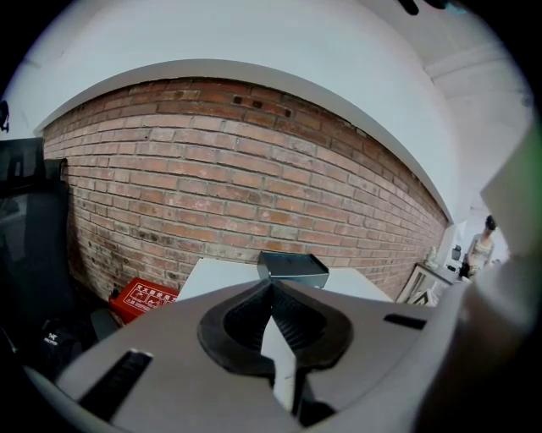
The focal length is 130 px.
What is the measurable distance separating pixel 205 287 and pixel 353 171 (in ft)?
2.443

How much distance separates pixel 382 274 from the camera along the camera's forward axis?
75.1cm

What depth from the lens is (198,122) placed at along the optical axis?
36.6 cm

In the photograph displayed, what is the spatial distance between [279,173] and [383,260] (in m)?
0.937

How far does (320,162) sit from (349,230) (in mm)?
360

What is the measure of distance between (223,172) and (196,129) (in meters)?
0.195

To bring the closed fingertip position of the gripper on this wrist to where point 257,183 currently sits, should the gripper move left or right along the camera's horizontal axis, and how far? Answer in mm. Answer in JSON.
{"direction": "left", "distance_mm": 58}

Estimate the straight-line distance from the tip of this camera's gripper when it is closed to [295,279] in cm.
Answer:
32.8

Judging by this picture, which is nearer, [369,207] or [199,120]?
[199,120]

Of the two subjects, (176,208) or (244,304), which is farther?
(176,208)

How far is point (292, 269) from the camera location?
0.426 metres

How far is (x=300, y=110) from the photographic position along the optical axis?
414mm

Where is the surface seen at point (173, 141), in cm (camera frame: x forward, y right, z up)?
(36.4, -36.1, 27.9)

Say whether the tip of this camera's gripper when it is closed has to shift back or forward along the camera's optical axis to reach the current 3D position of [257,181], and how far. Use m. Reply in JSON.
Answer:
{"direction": "forward", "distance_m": 0.344}

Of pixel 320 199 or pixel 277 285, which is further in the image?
pixel 320 199

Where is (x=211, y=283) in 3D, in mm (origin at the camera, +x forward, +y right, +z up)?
(362, -192, -217)

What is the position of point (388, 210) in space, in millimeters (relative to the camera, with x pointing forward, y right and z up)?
(611, 709, 39)

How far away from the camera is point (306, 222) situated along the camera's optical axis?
1.717 ft

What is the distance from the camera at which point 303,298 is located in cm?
7.4

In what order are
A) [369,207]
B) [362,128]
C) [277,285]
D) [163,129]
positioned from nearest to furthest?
1. [277,285]
2. [163,129]
3. [362,128]
4. [369,207]

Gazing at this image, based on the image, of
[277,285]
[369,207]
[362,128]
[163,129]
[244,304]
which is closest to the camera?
[244,304]

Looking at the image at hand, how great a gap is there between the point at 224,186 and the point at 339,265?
2.213 feet

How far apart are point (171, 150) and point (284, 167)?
0.433m

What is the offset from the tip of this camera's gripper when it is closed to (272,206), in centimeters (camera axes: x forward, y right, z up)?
(37.4, -0.3, 9.1)

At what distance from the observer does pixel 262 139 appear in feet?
1.382

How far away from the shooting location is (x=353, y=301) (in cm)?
6.2

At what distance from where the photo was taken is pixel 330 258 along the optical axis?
0.593 m
